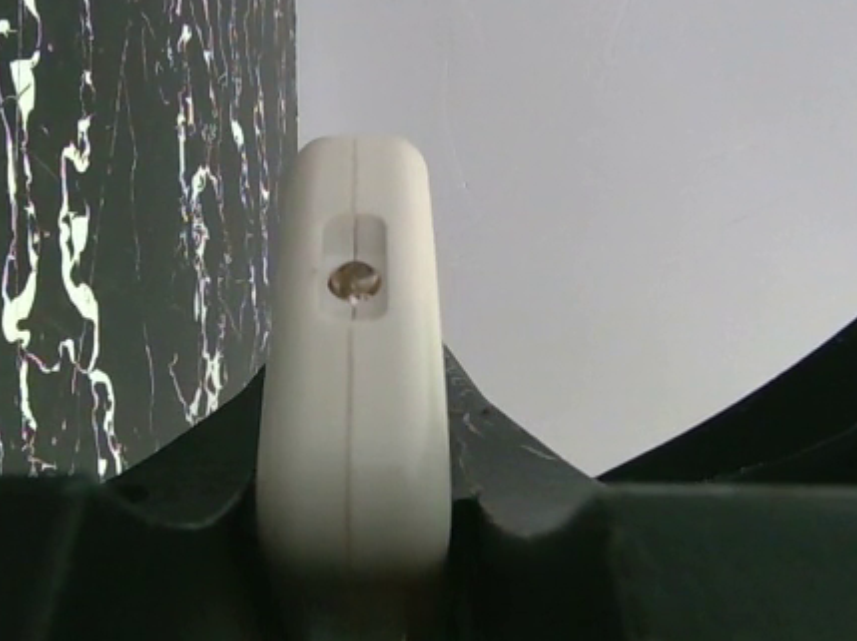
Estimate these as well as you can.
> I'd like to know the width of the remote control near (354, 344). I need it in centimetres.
It measures about 1.6 centimetres.
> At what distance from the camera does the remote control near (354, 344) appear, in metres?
Maybe 0.071 metres.
